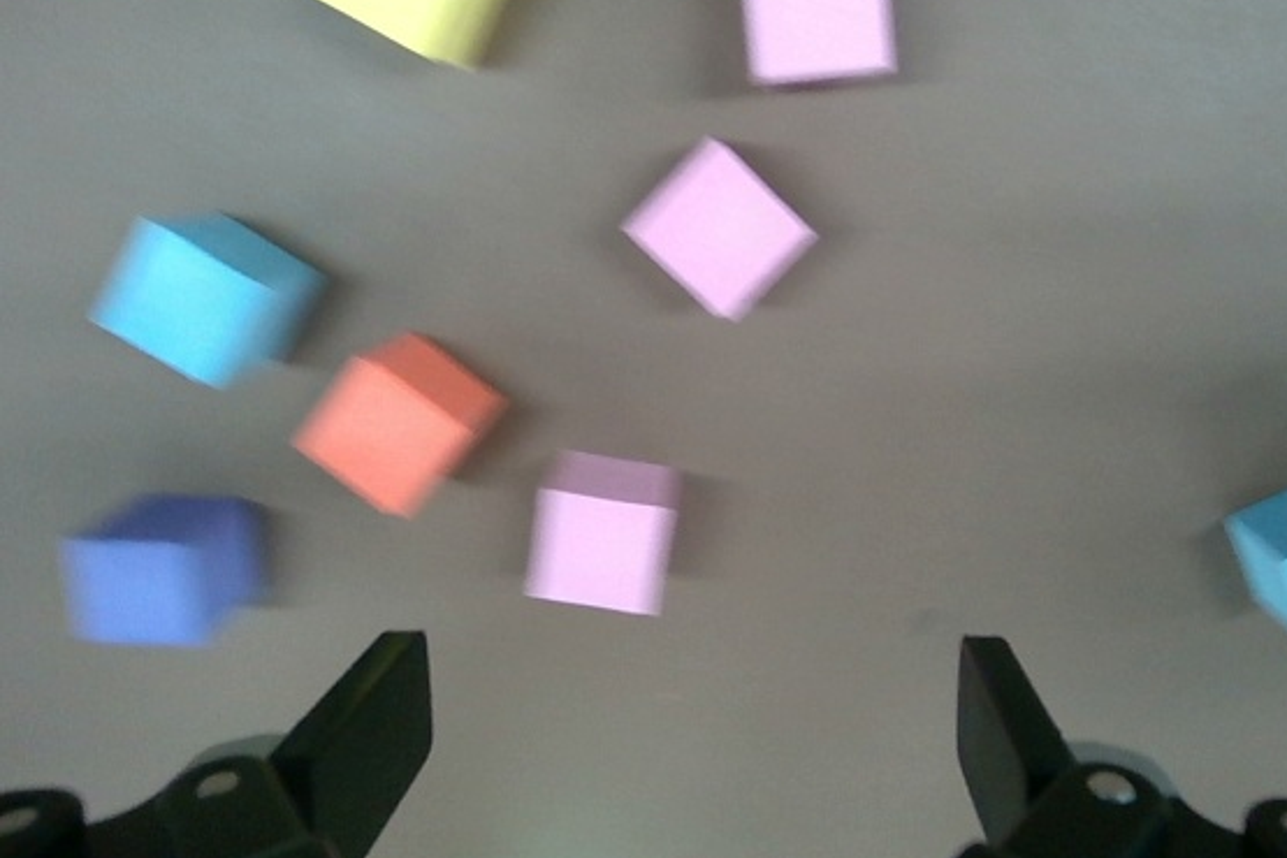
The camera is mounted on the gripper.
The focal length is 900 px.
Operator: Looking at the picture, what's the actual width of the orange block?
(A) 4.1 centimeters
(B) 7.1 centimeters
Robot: B
